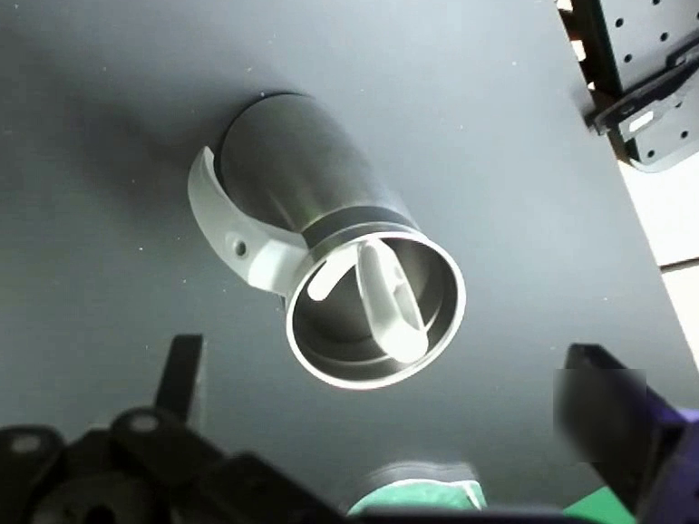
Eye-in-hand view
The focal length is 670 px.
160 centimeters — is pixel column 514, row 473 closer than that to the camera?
Yes
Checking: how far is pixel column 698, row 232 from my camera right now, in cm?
Approx. 170.3 centimeters
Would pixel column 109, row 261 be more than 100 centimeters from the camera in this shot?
No
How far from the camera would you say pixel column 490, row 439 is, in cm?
Approx. 71.0 centimeters
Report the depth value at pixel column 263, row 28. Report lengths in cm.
Approx. 45.9 centimeters
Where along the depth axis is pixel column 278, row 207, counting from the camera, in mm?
Approx. 343 millimeters
